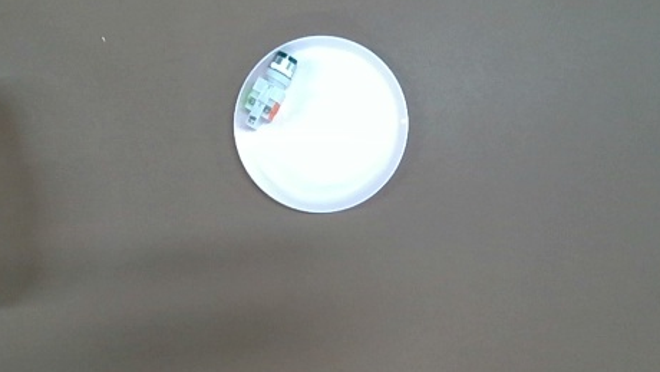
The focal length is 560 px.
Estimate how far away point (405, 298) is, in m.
0.624
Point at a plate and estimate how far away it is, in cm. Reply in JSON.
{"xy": [332, 145], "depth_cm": 60.3}
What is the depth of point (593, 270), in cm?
61.4
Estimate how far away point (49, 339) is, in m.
0.642
